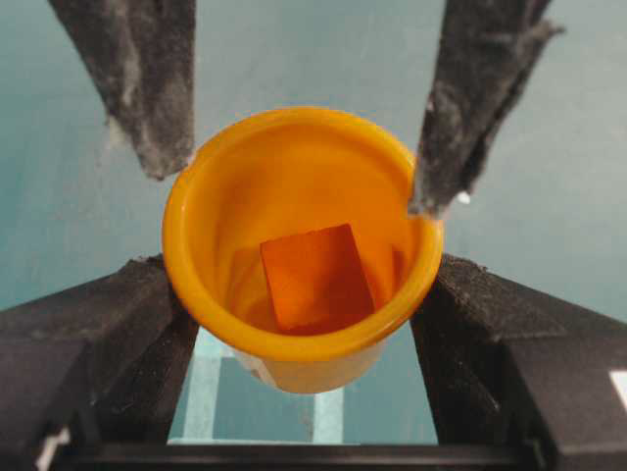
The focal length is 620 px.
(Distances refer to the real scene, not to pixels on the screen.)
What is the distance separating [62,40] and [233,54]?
0.313ft

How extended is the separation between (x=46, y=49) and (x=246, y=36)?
0.357 feet

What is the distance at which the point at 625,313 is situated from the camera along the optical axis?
0.272 metres

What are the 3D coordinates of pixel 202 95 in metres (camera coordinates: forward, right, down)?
(0.325, -0.052, -0.071)

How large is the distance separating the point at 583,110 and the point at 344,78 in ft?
0.408

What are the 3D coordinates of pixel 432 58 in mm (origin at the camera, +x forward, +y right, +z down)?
(334, 70, -93)

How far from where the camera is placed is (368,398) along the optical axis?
0.255 meters

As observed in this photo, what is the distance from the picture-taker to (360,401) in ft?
0.836

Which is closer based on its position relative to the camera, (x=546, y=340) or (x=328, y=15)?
(x=546, y=340)

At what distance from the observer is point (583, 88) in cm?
32.6

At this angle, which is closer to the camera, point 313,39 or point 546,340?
point 546,340

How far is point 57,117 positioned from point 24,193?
0.150 ft

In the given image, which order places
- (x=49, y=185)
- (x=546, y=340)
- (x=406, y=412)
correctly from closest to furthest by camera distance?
(x=546, y=340), (x=406, y=412), (x=49, y=185)

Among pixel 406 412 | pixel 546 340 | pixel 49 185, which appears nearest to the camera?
pixel 546 340

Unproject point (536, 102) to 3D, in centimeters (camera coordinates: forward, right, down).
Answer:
(32.3, 12.1, -6.7)

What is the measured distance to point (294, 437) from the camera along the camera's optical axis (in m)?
0.248

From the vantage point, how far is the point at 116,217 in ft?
0.963

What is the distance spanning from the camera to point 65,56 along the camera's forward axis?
0.336 meters

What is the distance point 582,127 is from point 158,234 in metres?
0.218

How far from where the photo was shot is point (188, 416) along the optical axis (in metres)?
0.254

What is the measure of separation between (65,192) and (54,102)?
0.056m

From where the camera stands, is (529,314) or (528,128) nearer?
(529,314)

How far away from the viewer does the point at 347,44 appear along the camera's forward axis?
33.9cm
